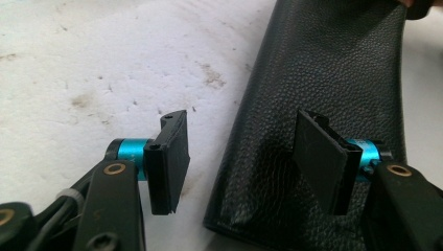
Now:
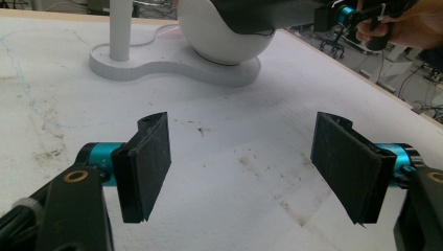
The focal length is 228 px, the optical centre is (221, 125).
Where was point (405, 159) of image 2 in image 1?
on the gripper
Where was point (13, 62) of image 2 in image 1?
out of view
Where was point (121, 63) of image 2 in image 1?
out of view
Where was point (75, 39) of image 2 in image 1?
out of view
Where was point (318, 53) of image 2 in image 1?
out of view
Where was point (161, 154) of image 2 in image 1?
on the gripper
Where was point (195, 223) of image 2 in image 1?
out of view
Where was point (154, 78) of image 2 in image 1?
out of view
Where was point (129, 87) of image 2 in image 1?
out of view
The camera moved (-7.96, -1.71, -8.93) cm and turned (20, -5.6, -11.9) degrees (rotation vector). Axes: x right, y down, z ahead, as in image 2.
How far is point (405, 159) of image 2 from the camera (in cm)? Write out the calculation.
Same point in image 1: it moves with the camera, so can't triangulate
Depth by eye ≈ 7.5 cm
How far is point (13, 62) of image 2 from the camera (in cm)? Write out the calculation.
Same point in image 1: out of view, so can't triangulate
Depth by eye ≈ 21.4 cm
